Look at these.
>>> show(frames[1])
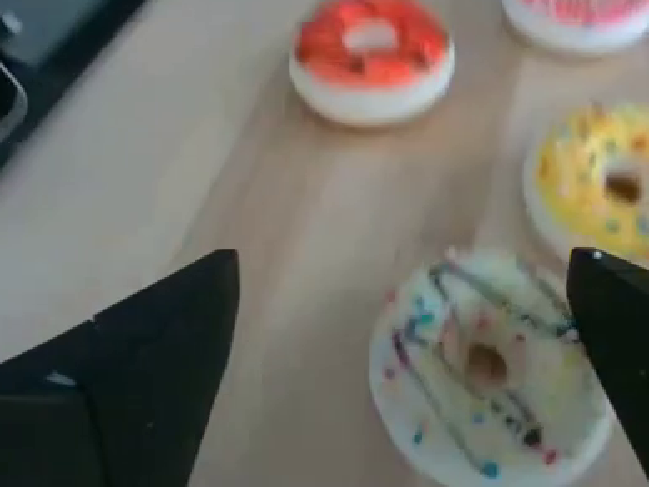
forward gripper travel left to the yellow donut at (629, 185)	29 mm.
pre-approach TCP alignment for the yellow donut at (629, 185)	Right 54 mm / up 9 mm.
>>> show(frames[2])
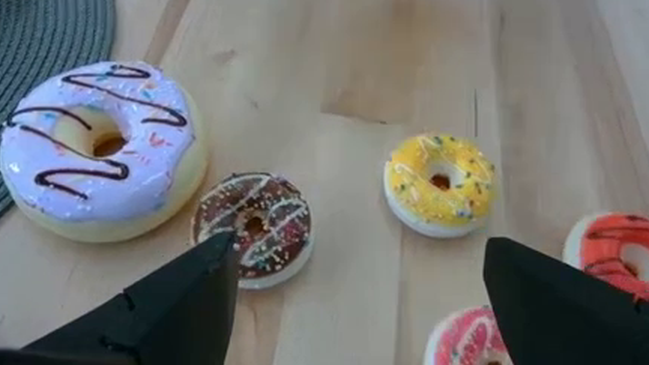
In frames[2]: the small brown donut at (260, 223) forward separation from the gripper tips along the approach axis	73 mm.
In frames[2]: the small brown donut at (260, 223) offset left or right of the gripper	Left 35 mm.
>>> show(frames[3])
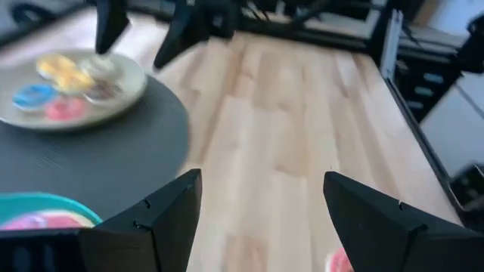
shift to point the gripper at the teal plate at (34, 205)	Left 197 mm / down 75 mm.
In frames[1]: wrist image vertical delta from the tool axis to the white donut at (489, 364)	Down 14 mm.
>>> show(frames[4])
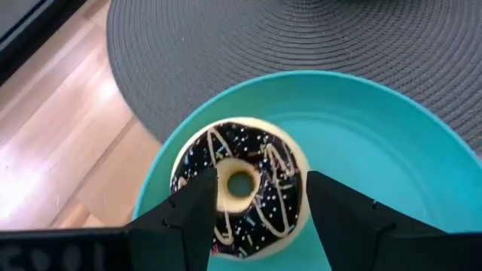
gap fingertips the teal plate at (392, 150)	98 mm.
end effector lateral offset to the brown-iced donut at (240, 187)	Left 12 mm.
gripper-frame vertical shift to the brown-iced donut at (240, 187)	Down 21 mm.
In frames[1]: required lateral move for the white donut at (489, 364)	Right.
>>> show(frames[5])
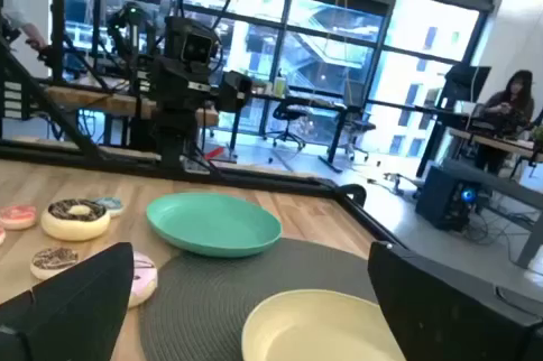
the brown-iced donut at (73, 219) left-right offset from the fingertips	Left 201 mm.
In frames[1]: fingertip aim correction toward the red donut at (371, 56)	Left 9 mm / up 36 mm.
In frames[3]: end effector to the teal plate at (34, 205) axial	85 mm.
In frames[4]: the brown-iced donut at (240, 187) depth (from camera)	144 mm.
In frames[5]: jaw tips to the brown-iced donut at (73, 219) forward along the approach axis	322 mm.
